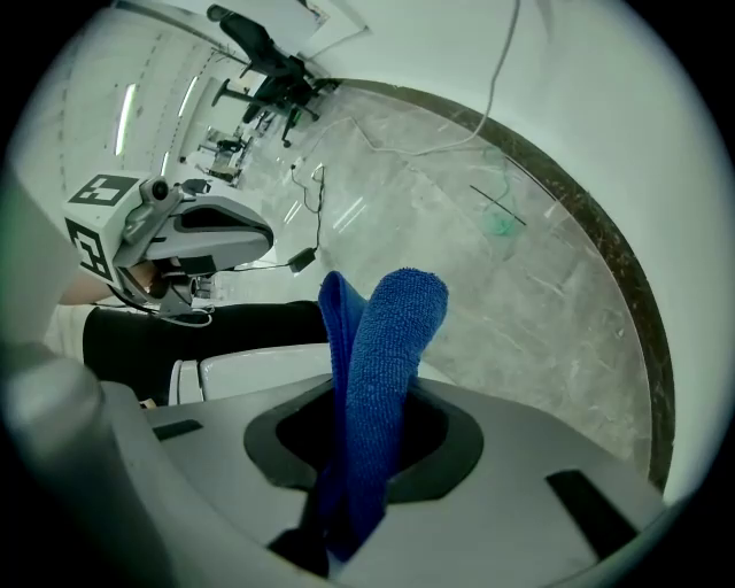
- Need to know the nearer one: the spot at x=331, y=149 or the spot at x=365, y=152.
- The spot at x=365, y=152.
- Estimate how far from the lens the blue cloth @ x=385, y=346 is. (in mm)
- Around 76 millimetres.
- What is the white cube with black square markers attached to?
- The white cube is attached to a grey handheld device on the left.
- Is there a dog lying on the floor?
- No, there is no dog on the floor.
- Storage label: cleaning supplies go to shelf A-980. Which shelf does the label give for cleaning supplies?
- The label gives shelf A-980.
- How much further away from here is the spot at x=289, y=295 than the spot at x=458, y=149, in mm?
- Around 496 millimetres.
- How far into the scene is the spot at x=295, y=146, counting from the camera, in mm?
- Around 1085 millimetres.
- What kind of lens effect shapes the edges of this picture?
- Fisheye distortion with dark corners
